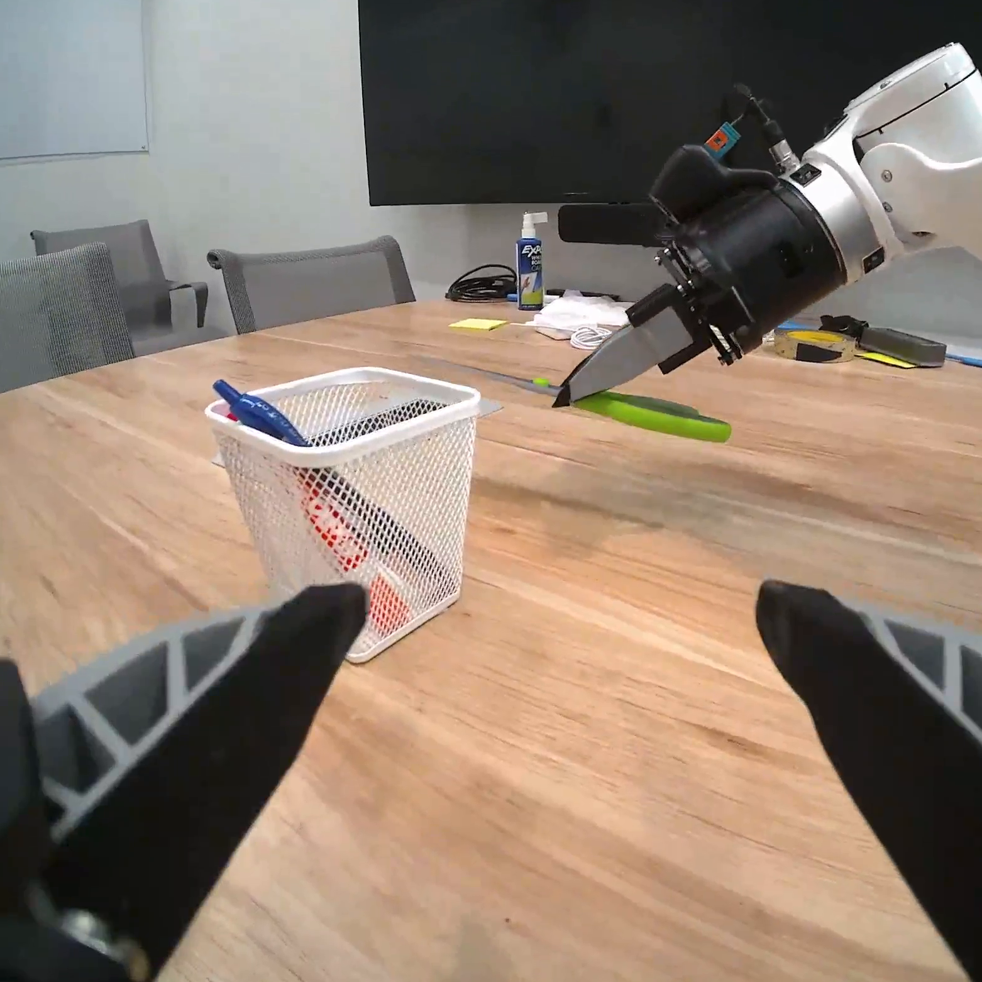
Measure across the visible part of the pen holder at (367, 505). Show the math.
True span ≈ 13.6 cm
Edge pixels: (330, 373), (422, 623)
Span in the image = √((422 − 330)² + (623 − 373)²) = 266 px
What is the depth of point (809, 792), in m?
0.206
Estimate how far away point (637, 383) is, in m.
0.715
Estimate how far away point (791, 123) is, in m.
0.955
